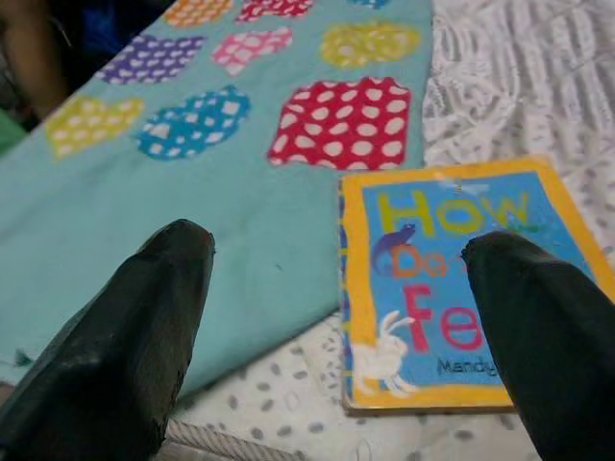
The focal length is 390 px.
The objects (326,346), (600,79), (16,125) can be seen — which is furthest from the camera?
(16,125)

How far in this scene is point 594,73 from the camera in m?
0.384

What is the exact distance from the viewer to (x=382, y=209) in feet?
1.004

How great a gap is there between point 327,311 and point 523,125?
0.257 m

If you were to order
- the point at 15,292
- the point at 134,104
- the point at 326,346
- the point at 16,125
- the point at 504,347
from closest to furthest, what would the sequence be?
the point at 504,347 → the point at 326,346 → the point at 15,292 → the point at 134,104 → the point at 16,125

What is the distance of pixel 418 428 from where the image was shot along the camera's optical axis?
0.208m

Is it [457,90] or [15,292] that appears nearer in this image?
[15,292]

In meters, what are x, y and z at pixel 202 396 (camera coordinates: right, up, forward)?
(-0.066, -0.106, 0.243)

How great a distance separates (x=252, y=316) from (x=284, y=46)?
423 mm

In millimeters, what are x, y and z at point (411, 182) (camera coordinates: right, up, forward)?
(87, 37, 321)

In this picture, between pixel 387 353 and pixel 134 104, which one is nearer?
pixel 387 353

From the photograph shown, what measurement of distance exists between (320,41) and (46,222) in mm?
404

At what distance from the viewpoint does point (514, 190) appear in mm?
299

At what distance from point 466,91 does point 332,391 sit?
33.6cm

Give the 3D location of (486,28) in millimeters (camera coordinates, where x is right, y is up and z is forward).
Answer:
(228, 253, 489)

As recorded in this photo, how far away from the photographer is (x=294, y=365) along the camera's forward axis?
244 millimetres

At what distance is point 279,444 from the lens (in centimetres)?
21.6

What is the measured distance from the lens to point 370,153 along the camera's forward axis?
36.1 centimetres

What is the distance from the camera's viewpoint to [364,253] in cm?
28.0

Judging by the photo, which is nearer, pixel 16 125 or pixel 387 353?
pixel 387 353

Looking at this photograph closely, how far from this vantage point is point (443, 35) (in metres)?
0.497

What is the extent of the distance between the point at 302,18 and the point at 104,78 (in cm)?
31.3

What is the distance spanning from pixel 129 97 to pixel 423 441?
0.532m
